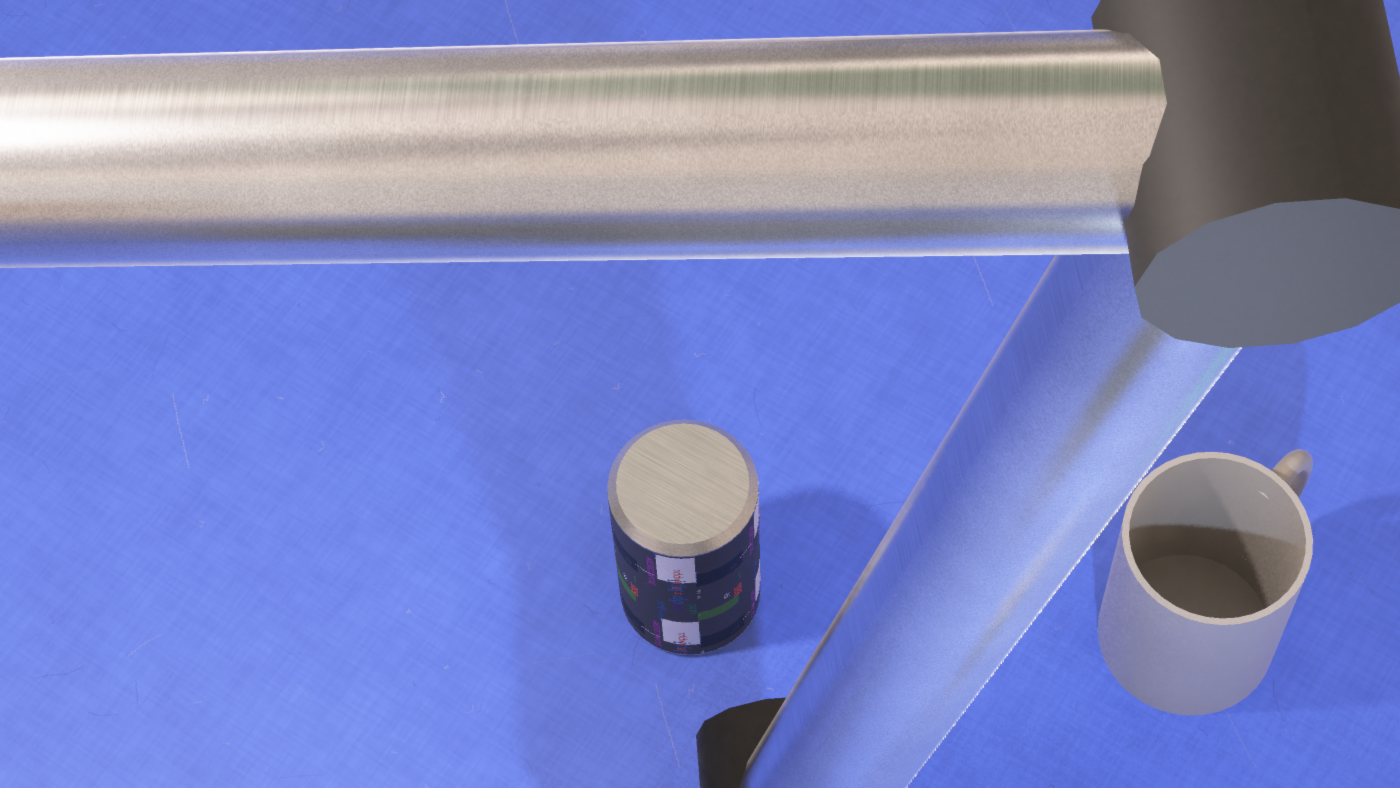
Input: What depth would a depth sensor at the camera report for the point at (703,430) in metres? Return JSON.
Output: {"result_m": 1.3}
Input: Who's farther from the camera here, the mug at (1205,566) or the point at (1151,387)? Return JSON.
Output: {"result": "mug at (1205,566)"}
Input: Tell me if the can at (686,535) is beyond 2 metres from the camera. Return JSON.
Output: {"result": false}
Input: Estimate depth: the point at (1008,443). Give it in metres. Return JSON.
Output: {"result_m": 0.8}
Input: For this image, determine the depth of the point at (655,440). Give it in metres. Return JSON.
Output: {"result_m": 1.3}
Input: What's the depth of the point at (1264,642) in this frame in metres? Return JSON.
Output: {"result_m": 1.3}
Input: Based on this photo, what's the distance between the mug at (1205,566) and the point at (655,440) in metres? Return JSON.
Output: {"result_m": 0.3}
